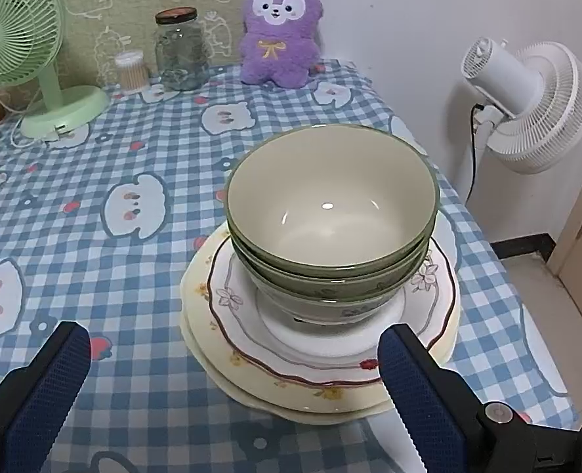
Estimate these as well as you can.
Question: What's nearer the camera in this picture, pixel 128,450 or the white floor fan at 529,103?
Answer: pixel 128,450

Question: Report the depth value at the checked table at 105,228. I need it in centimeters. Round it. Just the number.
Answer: 40

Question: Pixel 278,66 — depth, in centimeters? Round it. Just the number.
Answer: 62

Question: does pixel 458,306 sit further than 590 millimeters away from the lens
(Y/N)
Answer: N

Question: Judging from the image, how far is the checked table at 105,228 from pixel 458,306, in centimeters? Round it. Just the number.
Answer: 35

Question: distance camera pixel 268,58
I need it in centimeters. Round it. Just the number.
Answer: 62

